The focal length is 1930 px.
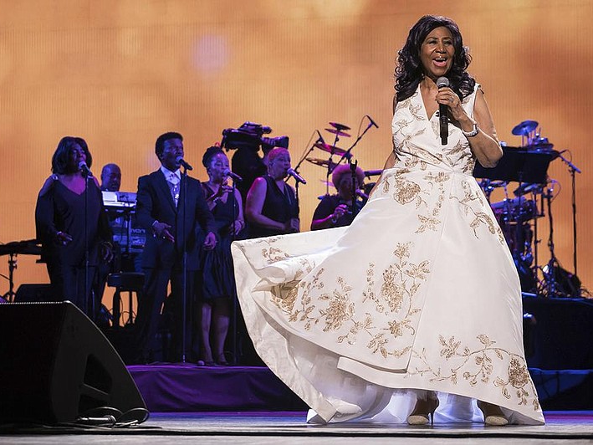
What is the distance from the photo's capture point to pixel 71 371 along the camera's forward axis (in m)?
5.52

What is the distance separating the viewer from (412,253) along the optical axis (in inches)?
264

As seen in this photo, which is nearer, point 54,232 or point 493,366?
point 493,366

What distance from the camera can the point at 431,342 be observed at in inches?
252

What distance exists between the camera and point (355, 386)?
680 centimetres

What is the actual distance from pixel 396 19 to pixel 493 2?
0.76 metres

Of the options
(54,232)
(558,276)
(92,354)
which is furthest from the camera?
(558,276)

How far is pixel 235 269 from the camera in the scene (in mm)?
7238

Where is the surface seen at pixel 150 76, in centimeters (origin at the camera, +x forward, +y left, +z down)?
(1549, 117, -117)

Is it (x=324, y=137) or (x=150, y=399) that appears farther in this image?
(x=324, y=137)

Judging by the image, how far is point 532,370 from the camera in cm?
1081

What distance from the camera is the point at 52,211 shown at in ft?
40.3

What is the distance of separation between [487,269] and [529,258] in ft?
27.3

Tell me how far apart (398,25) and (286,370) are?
27.4 ft

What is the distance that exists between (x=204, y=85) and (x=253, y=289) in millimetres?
8543

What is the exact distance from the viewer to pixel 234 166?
1383cm

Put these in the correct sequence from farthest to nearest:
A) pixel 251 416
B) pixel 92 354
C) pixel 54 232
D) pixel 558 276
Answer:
pixel 558 276, pixel 54 232, pixel 251 416, pixel 92 354

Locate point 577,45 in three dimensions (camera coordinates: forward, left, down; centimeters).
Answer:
(1461, -212, -134)

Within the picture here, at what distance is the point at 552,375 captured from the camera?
10.8m

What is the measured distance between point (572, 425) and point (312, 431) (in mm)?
1560

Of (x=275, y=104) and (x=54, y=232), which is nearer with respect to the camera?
(x=54, y=232)

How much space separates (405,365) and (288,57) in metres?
8.95

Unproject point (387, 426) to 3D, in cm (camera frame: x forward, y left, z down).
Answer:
(632, -30, 67)
